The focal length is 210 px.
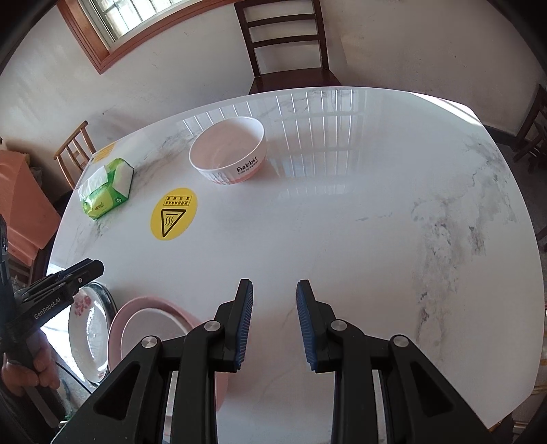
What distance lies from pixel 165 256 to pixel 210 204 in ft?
0.35

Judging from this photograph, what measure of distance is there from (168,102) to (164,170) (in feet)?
2.92

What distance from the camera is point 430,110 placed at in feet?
1.02

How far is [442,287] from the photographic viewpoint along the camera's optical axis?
0.19 metres

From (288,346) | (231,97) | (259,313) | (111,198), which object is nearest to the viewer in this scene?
(288,346)

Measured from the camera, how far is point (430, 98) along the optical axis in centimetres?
32.9

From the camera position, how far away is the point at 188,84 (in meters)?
0.83

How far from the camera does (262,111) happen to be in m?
0.39

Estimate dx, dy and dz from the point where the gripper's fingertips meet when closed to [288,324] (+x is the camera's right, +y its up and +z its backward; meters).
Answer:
(0.016, -0.067, -0.090)

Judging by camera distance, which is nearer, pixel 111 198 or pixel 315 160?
pixel 315 160

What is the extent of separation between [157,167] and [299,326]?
0.41 m

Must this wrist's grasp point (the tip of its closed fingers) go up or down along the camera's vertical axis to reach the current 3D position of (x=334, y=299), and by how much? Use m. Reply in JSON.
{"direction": "down", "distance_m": 0.038}

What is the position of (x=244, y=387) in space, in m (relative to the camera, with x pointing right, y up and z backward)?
(-0.033, -0.181, -0.195)

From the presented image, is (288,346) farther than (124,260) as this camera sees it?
No

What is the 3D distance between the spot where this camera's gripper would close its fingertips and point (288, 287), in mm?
112

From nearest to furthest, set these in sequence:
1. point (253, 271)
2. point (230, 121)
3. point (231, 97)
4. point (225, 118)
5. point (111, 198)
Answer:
point (253, 271), point (230, 121), point (111, 198), point (225, 118), point (231, 97)

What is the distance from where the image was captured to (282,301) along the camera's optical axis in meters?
0.23

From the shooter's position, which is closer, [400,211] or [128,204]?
[400,211]

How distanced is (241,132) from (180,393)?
13.15 inches

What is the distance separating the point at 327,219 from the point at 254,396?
23.6cm

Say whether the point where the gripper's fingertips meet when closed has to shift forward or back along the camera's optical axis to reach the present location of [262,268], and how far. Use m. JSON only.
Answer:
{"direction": "forward", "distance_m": 0.123}

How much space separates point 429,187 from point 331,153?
0.542 ft

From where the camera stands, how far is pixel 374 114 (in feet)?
1.07

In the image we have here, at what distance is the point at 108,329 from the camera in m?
0.21

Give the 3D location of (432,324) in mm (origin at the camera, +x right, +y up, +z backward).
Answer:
(188, -109, -177)

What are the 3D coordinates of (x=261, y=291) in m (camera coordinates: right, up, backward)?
(-0.013, -0.069, -0.241)

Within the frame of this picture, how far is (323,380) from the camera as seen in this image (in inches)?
7.20
